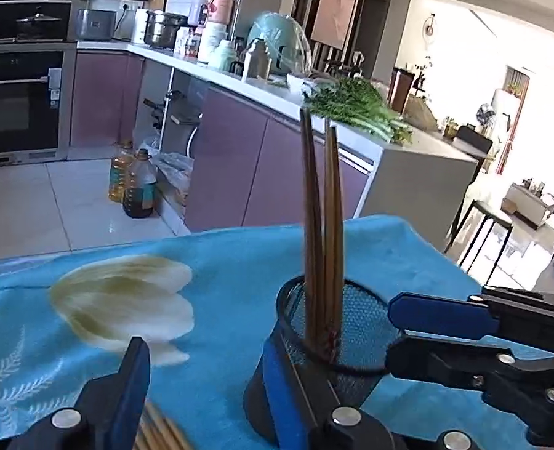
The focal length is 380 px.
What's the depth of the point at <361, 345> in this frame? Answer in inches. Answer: 9.9 in
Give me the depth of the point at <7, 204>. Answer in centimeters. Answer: 156.7 cm
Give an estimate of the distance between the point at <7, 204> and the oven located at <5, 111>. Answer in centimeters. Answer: 64.7 cm
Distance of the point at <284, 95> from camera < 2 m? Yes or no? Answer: yes
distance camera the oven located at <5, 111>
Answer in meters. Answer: 1.739 m
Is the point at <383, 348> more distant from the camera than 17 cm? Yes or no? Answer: yes
